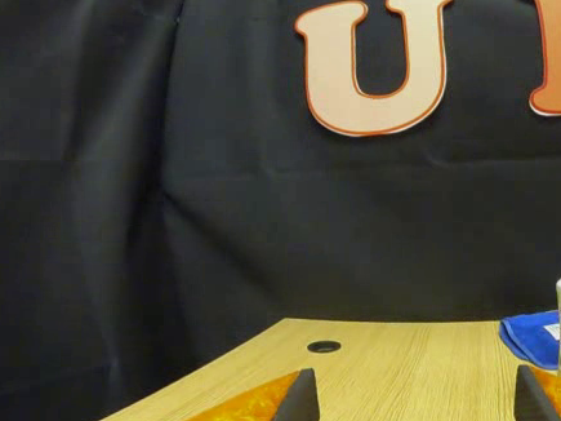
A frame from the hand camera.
distance camera to point (x=524, y=337) (inches) ... 20.6
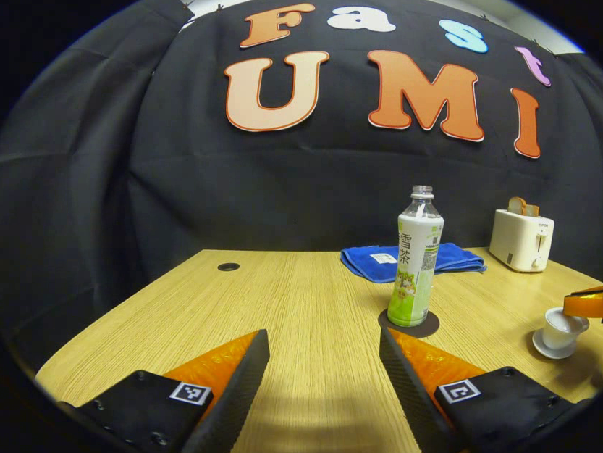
distance camera to the wooden table at pixel (x=292, y=296) (inches) ... 16.7
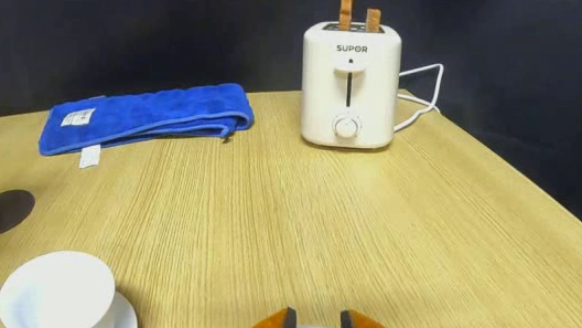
distance camera to point (x=52, y=20) (inches) ... 20.7
